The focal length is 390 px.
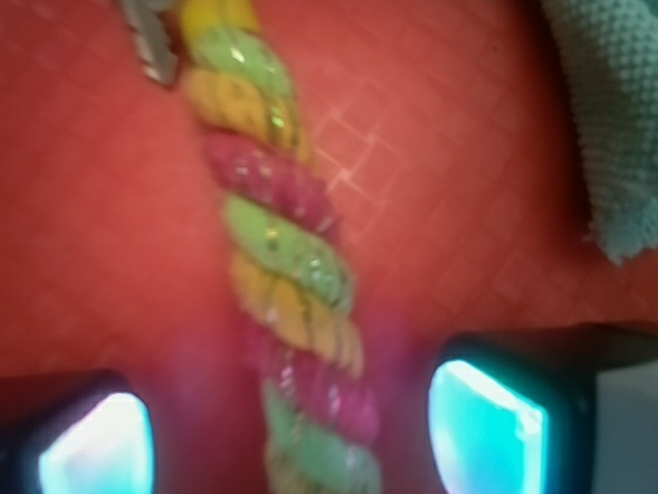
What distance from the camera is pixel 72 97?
6.8cm

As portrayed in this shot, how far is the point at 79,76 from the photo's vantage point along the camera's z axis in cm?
6.8

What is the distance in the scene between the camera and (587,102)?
6.7 centimetres

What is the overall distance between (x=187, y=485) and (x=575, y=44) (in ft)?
0.336

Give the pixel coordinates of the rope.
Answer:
[288,273]

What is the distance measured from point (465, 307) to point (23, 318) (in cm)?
8.1

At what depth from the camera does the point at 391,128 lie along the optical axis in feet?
0.239

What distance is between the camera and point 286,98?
0.061 meters

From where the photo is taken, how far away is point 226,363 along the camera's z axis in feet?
0.222

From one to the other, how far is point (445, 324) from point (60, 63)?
0.286 ft

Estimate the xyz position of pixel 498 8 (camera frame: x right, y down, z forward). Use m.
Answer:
(0.033, -0.046, 0.076)

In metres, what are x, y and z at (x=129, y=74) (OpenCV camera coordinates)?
(-0.037, -0.032, 0.069)

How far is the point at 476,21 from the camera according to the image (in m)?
0.076

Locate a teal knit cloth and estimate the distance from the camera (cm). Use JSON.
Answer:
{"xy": [631, 95], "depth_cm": 5.8}

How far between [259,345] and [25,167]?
0.183 ft

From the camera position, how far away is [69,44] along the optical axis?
0.223ft
